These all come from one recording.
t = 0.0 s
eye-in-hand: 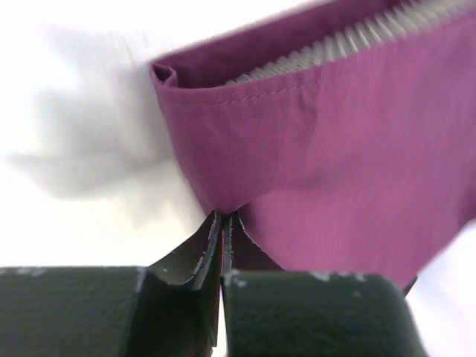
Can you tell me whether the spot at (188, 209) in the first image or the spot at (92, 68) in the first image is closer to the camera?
the spot at (92, 68) in the first image
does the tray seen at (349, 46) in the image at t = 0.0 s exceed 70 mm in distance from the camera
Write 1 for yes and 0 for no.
1
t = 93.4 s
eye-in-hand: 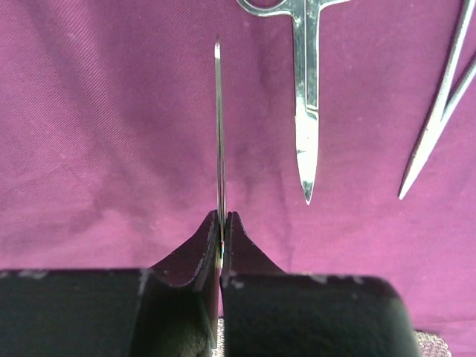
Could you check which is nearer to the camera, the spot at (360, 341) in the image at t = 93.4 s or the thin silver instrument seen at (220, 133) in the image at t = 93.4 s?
the spot at (360, 341) in the image at t = 93.4 s
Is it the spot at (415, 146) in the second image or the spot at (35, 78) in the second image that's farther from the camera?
the spot at (415, 146) in the second image
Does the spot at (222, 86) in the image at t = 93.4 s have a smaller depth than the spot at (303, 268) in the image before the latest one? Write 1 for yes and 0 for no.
1
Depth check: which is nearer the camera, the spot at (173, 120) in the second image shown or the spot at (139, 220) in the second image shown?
the spot at (173, 120) in the second image shown
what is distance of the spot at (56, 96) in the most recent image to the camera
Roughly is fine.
about 130 mm
